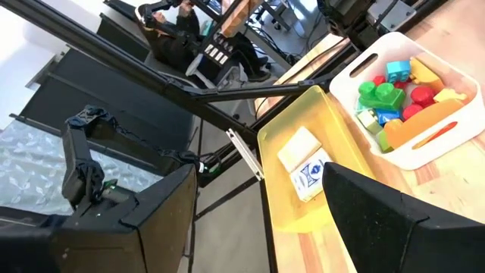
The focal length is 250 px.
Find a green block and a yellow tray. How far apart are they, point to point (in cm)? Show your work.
Green block: pixel (383, 97), depth: about 38.4 cm
Yellow tray: pixel (314, 215), depth: about 39.8 cm
Offset across the image: about 21.7 cm
Depth offset = 39.8 - 38.4 = 1.4 cm
Straight-line distance = sqrt(offset across the image^2 + depth offset^2) = sqrt(21.7^2 + 1.4^2) = 21.7 cm
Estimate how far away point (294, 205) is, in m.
0.492
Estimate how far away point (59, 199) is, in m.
1.882
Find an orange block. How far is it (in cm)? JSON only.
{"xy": [402, 131], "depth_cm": 34.2}
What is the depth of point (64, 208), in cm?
185.3
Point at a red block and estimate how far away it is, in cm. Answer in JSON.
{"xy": [411, 110], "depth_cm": 35.9}
